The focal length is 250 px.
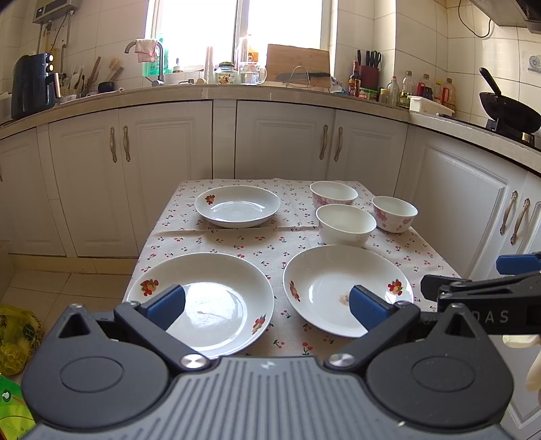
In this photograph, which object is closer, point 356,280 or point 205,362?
point 205,362

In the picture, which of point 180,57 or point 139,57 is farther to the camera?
point 180,57

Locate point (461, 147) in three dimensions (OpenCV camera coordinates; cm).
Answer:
(68.2, -28.1, 66.0)

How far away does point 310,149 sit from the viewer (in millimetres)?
954

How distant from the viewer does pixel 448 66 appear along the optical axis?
1.00 metres

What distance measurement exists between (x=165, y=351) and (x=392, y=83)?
4.595ft

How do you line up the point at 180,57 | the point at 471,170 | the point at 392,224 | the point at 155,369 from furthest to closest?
the point at 180,57 → the point at 471,170 → the point at 392,224 → the point at 155,369

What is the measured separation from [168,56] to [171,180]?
82.4 cm

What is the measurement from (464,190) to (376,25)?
1165mm

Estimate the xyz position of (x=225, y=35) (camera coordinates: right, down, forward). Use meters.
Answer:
(-0.243, -1.103, 1.127)

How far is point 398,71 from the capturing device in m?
1.02

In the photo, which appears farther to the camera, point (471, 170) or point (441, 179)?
point (441, 179)

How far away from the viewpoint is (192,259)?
1.150 ft

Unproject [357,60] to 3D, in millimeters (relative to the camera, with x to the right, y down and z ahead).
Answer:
(522, -979, 1170)

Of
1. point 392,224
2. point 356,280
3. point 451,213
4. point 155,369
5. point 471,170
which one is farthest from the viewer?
point 451,213

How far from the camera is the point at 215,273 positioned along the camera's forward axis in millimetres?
346

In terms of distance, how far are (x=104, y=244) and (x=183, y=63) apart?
3.450 feet

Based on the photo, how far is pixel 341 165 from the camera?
1.00 m

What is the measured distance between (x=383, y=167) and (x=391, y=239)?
684mm

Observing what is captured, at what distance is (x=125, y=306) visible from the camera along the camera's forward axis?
0.09 meters

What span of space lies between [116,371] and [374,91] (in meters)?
1.46

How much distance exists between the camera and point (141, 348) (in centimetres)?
5.8

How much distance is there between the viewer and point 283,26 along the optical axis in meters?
1.14
